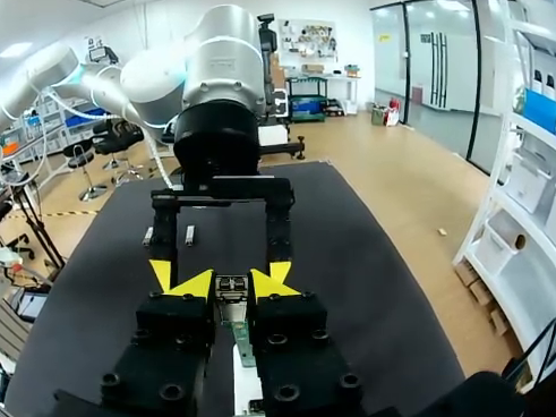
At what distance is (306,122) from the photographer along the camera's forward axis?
3.743m

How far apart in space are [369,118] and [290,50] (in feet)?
6.155

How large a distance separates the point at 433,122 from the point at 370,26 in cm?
223.8

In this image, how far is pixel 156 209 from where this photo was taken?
207 millimetres

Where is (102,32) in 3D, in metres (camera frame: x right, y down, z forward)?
(-2.982, -3.094, 2.469)

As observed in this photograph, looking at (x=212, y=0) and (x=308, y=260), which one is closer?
(x=308, y=260)

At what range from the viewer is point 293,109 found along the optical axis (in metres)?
3.705

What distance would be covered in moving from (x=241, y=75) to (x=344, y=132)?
11.111 ft

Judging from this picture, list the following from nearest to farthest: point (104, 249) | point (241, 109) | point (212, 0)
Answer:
point (241, 109), point (104, 249), point (212, 0)

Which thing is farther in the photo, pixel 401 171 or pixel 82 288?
pixel 401 171

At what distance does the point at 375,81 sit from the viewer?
4134mm

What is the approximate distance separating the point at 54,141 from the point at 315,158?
15.805ft

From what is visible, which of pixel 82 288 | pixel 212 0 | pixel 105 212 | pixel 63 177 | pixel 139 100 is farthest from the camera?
pixel 212 0

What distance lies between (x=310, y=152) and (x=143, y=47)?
10.968ft

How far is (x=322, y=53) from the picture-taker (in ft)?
11.977

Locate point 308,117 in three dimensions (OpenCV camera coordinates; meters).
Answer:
(0.535, -1.479, 3.721)

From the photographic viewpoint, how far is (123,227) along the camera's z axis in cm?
47.3

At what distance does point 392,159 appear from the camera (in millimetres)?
2514

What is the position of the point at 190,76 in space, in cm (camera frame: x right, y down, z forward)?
(-9.0, -14.2, 21.6)

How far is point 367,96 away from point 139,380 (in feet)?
16.913

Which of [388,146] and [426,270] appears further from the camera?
[388,146]

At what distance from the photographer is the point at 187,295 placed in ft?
0.274

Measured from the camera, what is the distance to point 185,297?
0.267 feet
